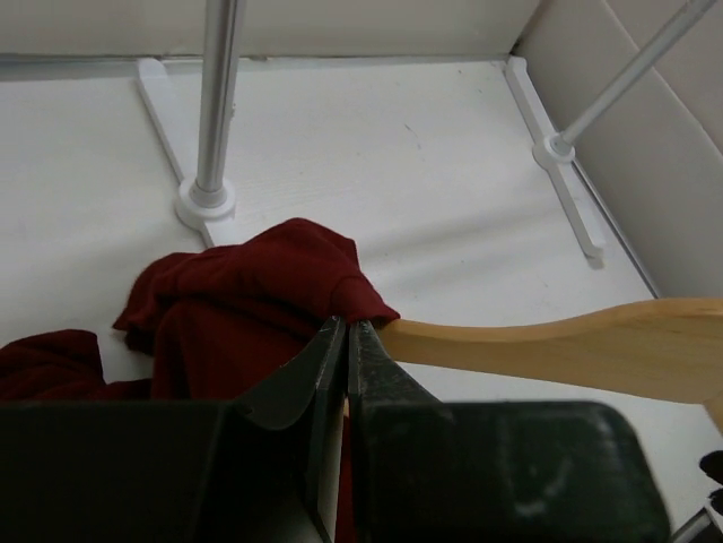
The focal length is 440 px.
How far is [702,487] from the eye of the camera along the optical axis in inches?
20.65

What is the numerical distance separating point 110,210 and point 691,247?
2.457 ft

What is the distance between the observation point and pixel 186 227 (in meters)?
0.449

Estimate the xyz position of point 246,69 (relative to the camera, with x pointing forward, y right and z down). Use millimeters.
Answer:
(564, -152, -267)

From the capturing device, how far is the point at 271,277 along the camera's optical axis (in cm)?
17.2

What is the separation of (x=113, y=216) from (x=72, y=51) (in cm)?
22.1

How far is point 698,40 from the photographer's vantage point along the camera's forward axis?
57.1 cm

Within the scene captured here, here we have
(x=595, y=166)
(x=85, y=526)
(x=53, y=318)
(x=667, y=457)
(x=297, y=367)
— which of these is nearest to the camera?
(x=85, y=526)

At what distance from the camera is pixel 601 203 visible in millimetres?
715

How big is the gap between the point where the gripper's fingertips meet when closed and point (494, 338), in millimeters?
60

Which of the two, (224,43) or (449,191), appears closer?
(224,43)

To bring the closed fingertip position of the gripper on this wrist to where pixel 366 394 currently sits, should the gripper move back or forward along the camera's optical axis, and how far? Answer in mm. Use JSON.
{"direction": "back", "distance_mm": 67}

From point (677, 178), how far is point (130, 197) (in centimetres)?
71.1

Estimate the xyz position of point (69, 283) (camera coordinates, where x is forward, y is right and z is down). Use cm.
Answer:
(39.2, -26.5, 0.5)

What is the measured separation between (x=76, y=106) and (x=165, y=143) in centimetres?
10.2

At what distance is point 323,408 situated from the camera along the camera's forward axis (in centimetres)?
8.3

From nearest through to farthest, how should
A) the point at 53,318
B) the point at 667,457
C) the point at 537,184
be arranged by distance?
the point at 53,318 < the point at 667,457 < the point at 537,184

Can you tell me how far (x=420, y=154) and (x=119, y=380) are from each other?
44.3cm

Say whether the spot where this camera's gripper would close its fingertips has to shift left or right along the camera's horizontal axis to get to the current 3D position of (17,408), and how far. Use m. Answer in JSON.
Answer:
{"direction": "left", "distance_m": 0.021}

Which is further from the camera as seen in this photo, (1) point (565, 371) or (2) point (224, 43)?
(2) point (224, 43)

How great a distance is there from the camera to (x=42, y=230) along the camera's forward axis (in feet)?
1.322

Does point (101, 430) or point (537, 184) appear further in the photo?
point (537, 184)

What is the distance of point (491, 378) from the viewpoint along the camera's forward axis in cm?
49.4

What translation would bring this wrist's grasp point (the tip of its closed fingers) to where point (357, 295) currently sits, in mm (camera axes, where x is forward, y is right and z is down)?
(9, 3, -10)

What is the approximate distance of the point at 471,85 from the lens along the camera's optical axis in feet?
2.285

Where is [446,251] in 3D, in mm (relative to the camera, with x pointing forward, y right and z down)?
(546, 101, -32)

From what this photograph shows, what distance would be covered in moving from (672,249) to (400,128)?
44.4cm
